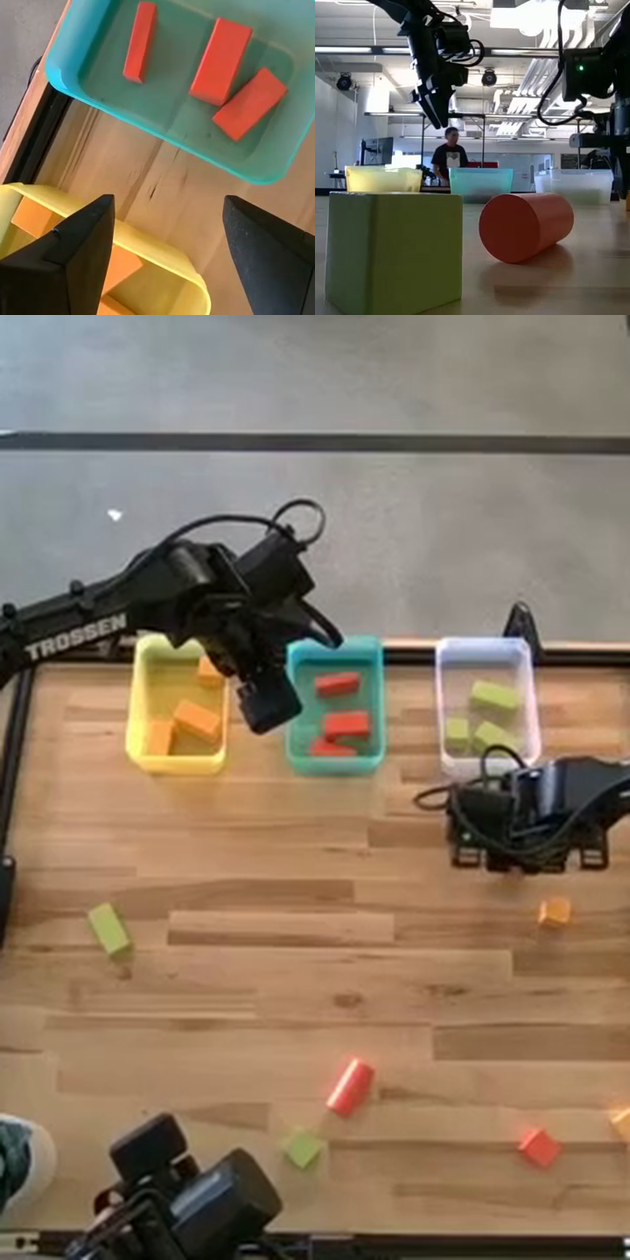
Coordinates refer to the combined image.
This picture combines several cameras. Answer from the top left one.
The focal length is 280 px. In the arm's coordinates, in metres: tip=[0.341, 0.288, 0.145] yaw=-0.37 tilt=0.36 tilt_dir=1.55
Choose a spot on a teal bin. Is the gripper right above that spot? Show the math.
Teal bin: pixel (277, 157)
Going straight down, the gripper lands at: (181, 179)
Gap right in the image ≈ 0.072 m
Gap up in the image ≈ 0.019 m
Image right, in the arm's axes = (cos(yaw), sin(yaw)) = (cos(-0.37), sin(-0.37)) = (0.932, -0.362)
Image up, in the arm's axes = (-sin(yaw), cos(yaw)) = (0.362, 0.932)
Move = gap right × image right + gap up × image up = 0.072 × (0.932, -0.362) + 0.019 × (0.362, 0.932) = (0.074, -0.008) m
Goal = tip + move = (0.341, 0.288) + (0.074, -0.008) = (0.415, 0.280) m
Distance to move = √(0.074² + (-0.008)²) = 0.074 m
Lined up (within 0.02 m)? 0.074 ≥ 0.02, so no
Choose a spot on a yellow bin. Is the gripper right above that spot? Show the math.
Yellow bin: pixel (155, 253)
Going straight down, the gripper lands at: (181, 179)
Gap right in the image ≈ -0.020 m
Gap up in the image ≈ -0.055 m
Image right, in the arm's axes = (cos(yaw), sin(yaw)) = (cos(-0.37), sin(-0.37)) = (0.932, -0.362)
Image up, in the arm's axes = (-sin(yaw), cos(yaw)) = (0.362, 0.932)
Move = gap right × image right + gap up × image up = -0.020 × (0.932, -0.362) + (-0.055) × (0.362, 0.932) = (-0.039, -0.044) m
Goal = tip + move = (0.341, 0.288) + (-0.039, -0.044) = (0.302, 0.244) m
Distance to move = √((-0.039)² + (-0.044)²) = 0.059 m
Lined up (within 0.02 m)? 0.059 ≥ 0.02, so no
